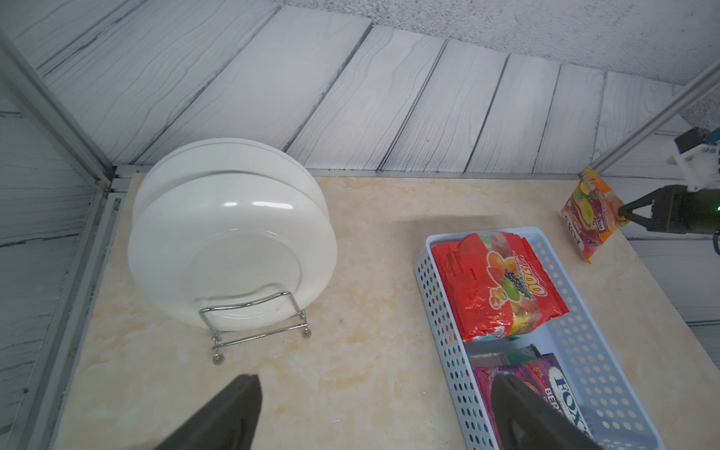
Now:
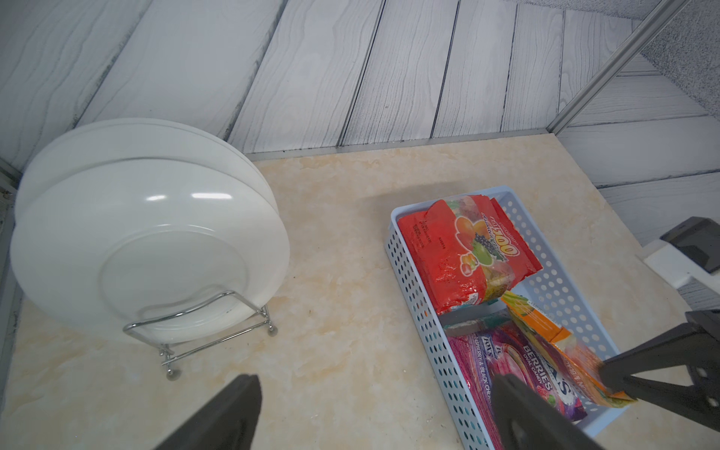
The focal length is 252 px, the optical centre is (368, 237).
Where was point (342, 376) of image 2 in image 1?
[365, 387]
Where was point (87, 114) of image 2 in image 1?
[177, 122]
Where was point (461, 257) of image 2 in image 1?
[491, 290]
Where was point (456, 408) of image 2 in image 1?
[472, 437]
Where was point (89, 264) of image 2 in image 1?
[186, 252]
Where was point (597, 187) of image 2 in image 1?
[628, 238]
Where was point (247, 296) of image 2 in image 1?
[296, 298]
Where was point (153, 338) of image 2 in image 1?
[213, 323]
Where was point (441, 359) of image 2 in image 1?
[462, 386]
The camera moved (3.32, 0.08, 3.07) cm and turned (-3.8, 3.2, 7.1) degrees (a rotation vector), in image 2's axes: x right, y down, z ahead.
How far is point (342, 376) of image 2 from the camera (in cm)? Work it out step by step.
Same point in image 1: (365, 387)
Lens distortion: small, but non-square pixels can throw off triangulation
Depth by eye ≈ 33.7 cm
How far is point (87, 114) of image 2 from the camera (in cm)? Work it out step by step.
Same point in image 1: (177, 122)
Lens distortion: small
With the camera's turn undone = (177, 122) rotated by (3.8, -3.2, -7.1) degrees = (132, 123)
Parallax in x = 132 - 87 = 45 px
Pixels from centre = 132 - 368 = -236 px
Depth = (focal length · move right - pixels from centre · move ahead) / parallax = (252 · 3.32 - (-236) · 3.07) / 45 = (836.64 - (-724.52)) / 45 = 1561.16 / 45 = 34.7 cm
